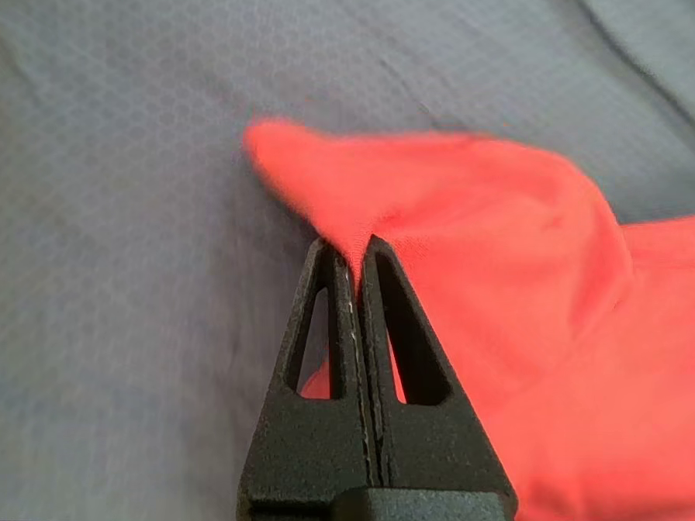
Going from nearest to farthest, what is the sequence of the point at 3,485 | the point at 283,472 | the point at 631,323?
the point at 283,472, the point at 3,485, the point at 631,323

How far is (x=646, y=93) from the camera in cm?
29.0

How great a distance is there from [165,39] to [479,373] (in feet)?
0.634

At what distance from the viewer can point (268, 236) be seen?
0.692 ft

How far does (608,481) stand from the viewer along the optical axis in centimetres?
21.5

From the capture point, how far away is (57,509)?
0.176 metres

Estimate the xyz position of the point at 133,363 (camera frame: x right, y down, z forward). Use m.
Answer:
(-0.083, 0.040, 0.189)

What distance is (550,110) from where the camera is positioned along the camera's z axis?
270mm

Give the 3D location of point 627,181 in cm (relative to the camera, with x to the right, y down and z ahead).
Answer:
(14.6, -4.2, 27.7)

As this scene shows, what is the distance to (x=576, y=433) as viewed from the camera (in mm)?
214

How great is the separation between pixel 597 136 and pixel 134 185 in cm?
23.3

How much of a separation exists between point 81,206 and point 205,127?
62mm

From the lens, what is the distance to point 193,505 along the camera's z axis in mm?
186

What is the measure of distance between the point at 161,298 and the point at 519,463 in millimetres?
155

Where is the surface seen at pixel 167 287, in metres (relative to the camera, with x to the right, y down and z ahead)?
(-0.072, 0.011, 0.197)

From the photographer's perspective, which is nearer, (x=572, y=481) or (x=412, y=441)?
(x=412, y=441)

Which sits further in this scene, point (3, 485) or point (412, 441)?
point (3, 485)

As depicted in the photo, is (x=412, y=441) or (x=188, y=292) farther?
(x=188, y=292)

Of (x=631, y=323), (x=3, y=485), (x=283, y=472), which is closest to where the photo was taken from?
(x=283, y=472)

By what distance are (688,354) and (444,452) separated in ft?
0.689

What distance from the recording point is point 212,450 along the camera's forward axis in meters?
0.190

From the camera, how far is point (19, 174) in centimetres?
20.1
